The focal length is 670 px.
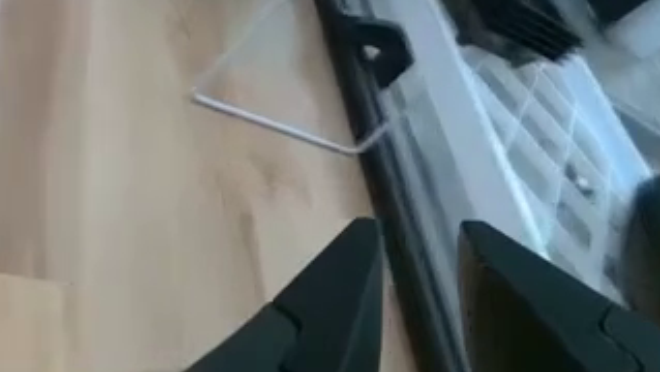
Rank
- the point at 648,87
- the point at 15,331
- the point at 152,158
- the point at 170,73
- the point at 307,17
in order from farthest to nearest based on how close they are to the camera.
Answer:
the point at 648,87 > the point at 307,17 > the point at 170,73 > the point at 152,158 > the point at 15,331

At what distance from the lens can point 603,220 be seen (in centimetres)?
24.0

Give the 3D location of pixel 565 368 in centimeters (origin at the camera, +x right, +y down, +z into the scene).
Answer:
(2.3, 1.8, 6.6)

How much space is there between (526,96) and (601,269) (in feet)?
0.25

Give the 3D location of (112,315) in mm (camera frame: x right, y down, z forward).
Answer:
(-79, 47, 253)

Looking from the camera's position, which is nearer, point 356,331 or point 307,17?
point 356,331

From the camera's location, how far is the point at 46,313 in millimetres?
237

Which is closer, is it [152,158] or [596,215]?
[596,215]

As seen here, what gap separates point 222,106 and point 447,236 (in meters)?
0.15

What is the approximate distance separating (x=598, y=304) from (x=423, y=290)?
0.967ft

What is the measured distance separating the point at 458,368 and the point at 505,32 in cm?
17.9

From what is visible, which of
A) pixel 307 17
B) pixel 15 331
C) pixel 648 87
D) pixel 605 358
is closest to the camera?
pixel 605 358

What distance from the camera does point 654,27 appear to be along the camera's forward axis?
4.42 m

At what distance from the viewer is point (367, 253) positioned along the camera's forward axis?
0.09 meters

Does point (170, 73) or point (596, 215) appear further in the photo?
point (170, 73)

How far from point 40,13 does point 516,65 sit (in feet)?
0.72

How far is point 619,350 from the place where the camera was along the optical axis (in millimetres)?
65

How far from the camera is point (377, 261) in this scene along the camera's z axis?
91 mm

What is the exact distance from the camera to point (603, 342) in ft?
0.22

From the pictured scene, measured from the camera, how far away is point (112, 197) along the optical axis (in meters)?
0.28

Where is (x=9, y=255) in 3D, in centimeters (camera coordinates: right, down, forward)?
(-11.2, 2.4, 23.9)

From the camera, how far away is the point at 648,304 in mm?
199
